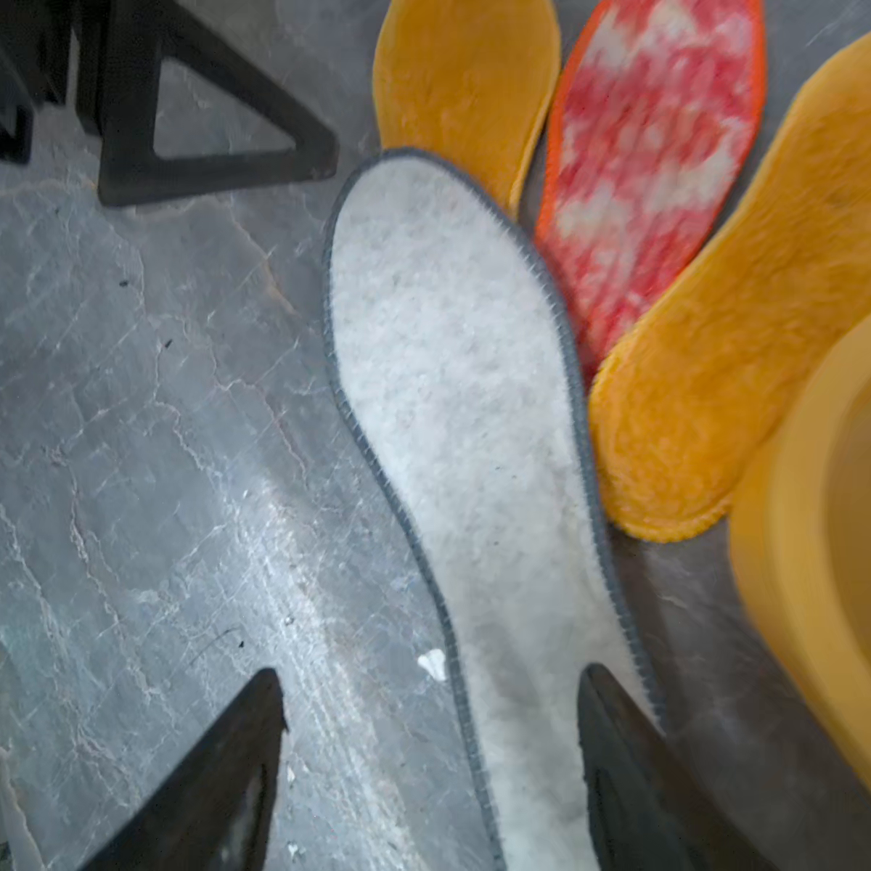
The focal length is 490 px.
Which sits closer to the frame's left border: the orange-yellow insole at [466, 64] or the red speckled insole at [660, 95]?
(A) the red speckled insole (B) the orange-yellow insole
B
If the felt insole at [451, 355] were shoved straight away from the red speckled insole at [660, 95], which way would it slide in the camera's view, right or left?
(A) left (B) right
A
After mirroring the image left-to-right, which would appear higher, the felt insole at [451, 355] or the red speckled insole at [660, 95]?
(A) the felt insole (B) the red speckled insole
B
